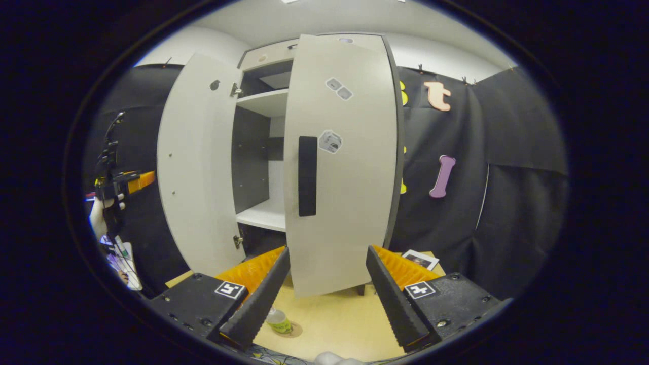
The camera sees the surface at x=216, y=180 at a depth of 0.41 meters.
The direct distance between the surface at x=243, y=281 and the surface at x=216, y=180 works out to 0.44 meters.
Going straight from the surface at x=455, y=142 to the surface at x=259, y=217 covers 1.10 meters.
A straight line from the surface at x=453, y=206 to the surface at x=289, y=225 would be 1.00 meters long.
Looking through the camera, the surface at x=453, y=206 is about 0.77 meters away.
